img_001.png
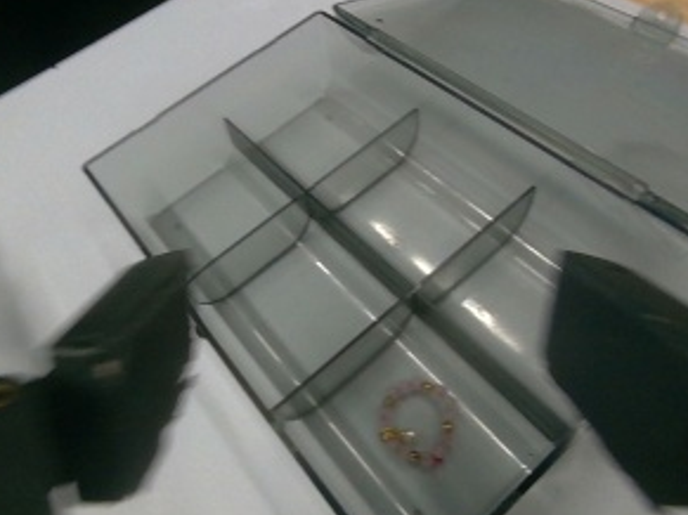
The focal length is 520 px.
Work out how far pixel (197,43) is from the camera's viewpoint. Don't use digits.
Thirty-one centimetres.
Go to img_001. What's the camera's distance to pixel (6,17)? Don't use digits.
Thirty-three centimetres.
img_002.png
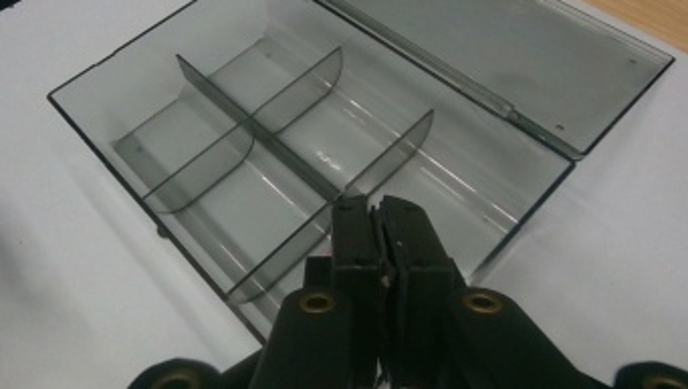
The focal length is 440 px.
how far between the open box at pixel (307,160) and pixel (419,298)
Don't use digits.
Fifteen centimetres.
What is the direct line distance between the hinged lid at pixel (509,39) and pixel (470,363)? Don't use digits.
Twenty-four centimetres.
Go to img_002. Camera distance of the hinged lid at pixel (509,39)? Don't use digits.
Twenty-six centimetres.
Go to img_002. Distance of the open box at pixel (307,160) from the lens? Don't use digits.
Twenty-two centimetres.
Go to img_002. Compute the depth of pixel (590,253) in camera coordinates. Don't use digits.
Nineteen centimetres.
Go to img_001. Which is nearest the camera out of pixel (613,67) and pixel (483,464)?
Pixel (483,464).
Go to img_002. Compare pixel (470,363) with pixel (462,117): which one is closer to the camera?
Pixel (470,363).
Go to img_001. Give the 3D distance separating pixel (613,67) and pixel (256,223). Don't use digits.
Eighteen centimetres.
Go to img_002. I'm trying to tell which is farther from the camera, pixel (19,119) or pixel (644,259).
Pixel (19,119).
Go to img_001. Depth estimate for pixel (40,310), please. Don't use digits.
Twenty-two centimetres.
